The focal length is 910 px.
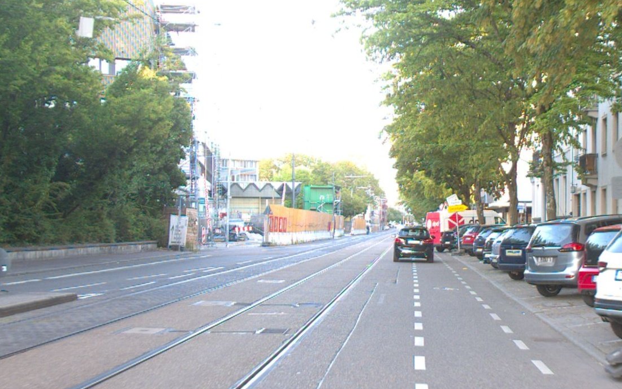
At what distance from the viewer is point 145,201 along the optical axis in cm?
5600

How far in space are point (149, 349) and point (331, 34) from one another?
20902mm

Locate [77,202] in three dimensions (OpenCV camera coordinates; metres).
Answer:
(-11.05, 0.38, 44.41)

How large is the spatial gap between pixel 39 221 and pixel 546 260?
26.4 m

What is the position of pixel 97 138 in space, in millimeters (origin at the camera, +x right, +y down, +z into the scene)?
(-9549, -2362, 41925)

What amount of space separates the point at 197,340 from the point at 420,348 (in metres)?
2.80

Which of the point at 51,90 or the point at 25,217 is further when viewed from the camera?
the point at 25,217

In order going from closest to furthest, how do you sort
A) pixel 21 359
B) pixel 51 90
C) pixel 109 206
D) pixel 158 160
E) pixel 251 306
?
pixel 21 359 → pixel 251 306 → pixel 51 90 → pixel 109 206 → pixel 158 160

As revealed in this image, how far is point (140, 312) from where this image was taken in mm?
15093

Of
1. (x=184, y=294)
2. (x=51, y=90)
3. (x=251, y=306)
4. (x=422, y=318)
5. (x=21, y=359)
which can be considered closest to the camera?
(x=21, y=359)

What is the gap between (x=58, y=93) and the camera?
35.4 metres

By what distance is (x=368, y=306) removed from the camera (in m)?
16.6

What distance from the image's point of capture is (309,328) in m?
13.1

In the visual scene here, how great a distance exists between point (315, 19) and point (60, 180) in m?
21.3

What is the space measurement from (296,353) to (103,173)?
34.1 metres

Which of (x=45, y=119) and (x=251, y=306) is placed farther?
(x=45, y=119)

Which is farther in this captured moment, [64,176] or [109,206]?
[109,206]

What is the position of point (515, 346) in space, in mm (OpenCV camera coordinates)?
(2596, 1839, 11412)

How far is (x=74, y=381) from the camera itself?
858 cm

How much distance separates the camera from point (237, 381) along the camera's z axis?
856 centimetres

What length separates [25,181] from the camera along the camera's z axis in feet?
122

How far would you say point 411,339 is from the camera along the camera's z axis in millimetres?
11932

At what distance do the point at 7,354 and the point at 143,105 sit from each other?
31058mm
